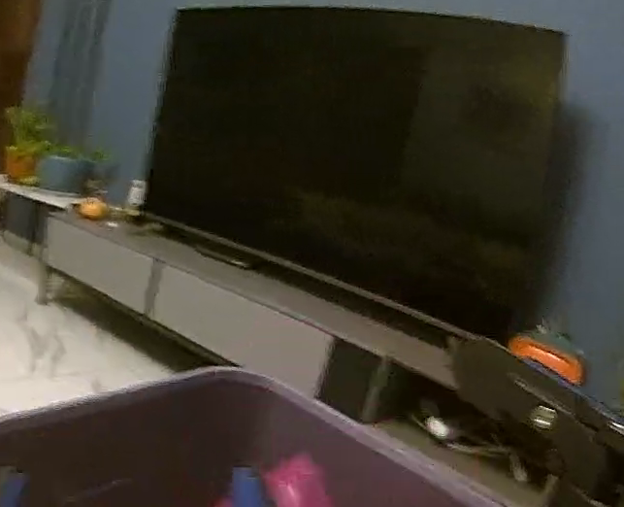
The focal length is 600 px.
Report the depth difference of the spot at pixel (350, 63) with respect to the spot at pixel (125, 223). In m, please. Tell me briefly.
Something like -0.50 m.
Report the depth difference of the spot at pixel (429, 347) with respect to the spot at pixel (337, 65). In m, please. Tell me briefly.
Something like -0.25 m.
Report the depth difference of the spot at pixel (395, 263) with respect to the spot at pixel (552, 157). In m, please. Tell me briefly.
Something like 0.22 m.
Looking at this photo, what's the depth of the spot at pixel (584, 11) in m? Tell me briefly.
Somewhere near 1.45 m.
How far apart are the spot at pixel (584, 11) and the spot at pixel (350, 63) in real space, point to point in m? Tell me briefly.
I get 0.73 m.
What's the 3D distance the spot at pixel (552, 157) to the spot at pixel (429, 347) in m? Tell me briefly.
About 0.58 m, straight-line.
